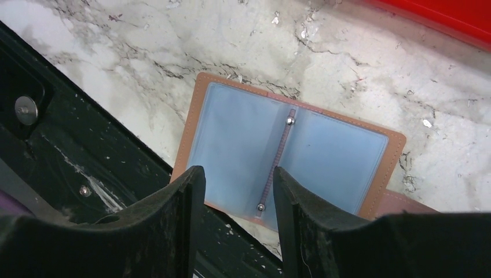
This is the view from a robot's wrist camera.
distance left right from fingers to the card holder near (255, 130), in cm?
1cm right
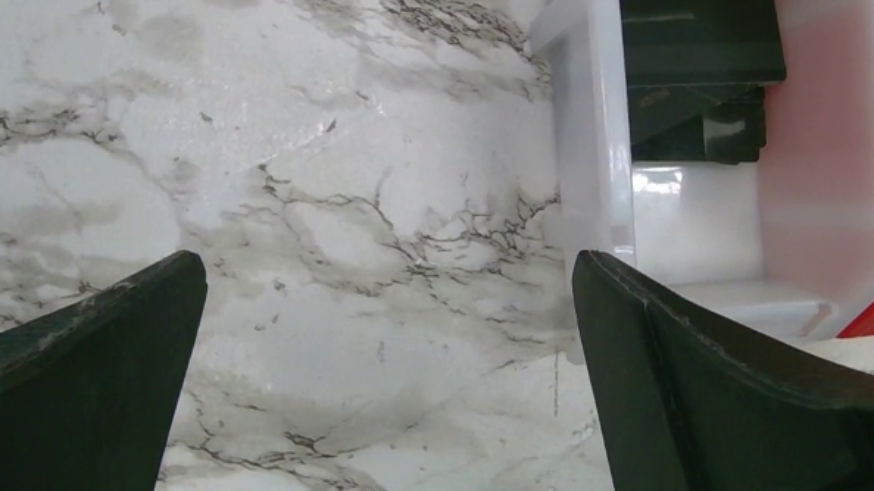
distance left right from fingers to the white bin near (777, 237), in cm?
17cm right
